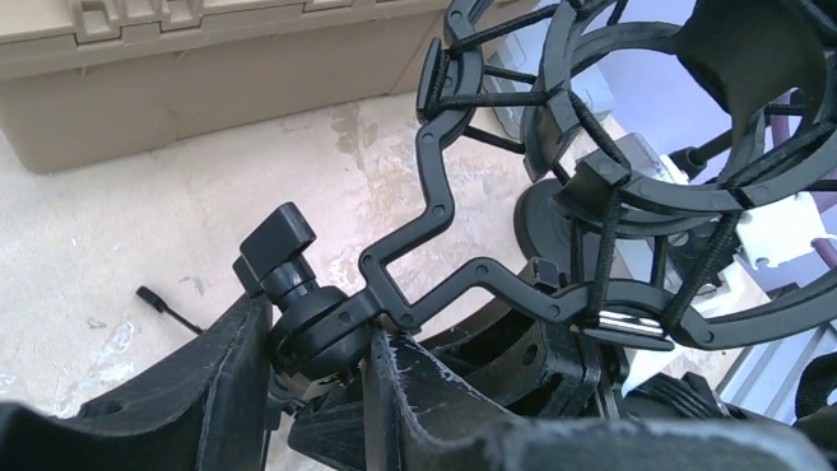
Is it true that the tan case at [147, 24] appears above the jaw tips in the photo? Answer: Yes.
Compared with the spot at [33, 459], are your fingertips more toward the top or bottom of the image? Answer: The fingertips are closer to the top edge than the spot at [33, 459].
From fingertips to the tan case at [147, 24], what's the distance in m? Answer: Something like 0.184 meters.
